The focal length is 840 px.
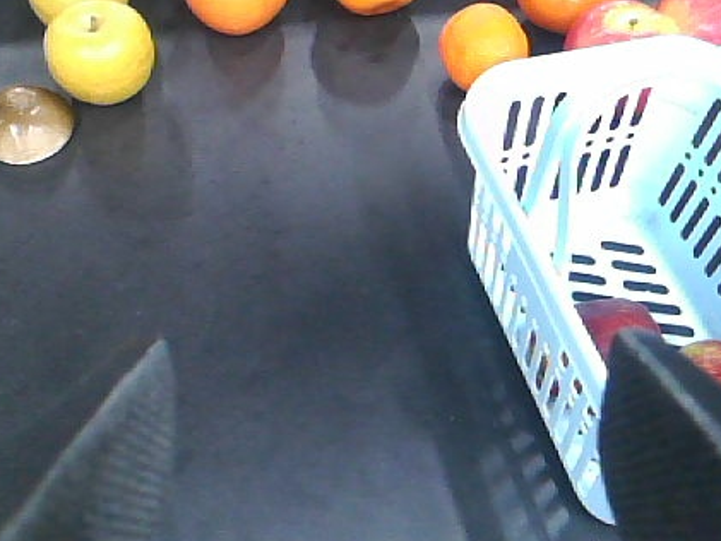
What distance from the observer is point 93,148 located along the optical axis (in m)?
0.649

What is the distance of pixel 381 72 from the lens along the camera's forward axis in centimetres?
71.5

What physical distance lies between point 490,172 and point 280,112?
269 mm

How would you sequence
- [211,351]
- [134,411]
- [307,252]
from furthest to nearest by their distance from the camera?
[307,252], [211,351], [134,411]

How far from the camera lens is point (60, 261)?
1.933 feet

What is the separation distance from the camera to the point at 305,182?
640 mm

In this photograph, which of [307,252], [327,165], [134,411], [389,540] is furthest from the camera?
[327,165]

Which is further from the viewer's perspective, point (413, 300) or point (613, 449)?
point (413, 300)

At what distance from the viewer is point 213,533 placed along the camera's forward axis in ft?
1.618

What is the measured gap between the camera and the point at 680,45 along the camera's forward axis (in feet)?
1.752

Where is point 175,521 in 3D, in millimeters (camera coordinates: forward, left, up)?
(495, 102, -138)

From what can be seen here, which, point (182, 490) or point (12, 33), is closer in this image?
point (182, 490)

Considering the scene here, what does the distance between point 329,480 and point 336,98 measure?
0.321 metres

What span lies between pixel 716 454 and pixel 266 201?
556 mm

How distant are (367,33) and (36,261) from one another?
0.342 m

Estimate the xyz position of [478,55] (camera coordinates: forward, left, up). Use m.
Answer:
(0.659, -0.094, 0.171)

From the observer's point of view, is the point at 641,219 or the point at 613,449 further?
the point at 641,219

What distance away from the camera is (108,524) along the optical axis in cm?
9.8

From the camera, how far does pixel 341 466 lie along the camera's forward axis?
0.517 metres

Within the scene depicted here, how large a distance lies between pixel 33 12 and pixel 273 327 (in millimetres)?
390

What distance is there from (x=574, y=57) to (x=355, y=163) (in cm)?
21.2

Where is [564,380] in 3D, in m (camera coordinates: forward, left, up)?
(0.450, -0.107, -0.058)

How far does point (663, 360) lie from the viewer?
0.351ft
